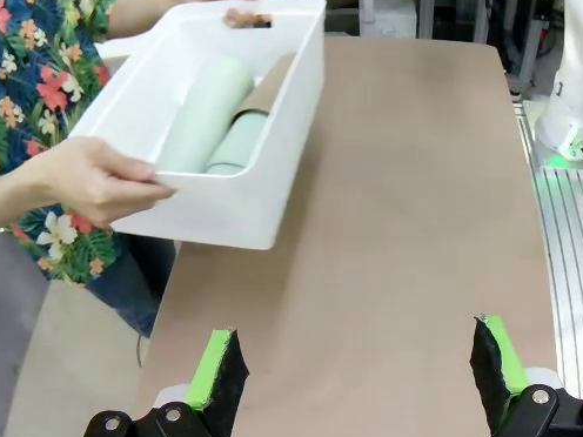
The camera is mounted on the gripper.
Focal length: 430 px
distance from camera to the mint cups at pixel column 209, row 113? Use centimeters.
58.3 centimeters, roughly.

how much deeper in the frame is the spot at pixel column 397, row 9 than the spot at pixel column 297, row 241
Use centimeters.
The spot at pixel column 397, row 9 is farther by 122.2 centimeters.

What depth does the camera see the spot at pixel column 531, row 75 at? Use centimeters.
Roughly 210.0 centimeters.

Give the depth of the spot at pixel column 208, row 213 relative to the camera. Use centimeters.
Around 46.8 centimeters.

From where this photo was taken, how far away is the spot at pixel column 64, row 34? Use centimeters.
I'd say 55.8 centimeters.

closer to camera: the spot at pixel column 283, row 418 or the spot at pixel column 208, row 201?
The spot at pixel column 208, row 201, by the look of it.

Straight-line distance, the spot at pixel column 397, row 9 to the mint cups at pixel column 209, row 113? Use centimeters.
roughly 171.7 centimeters

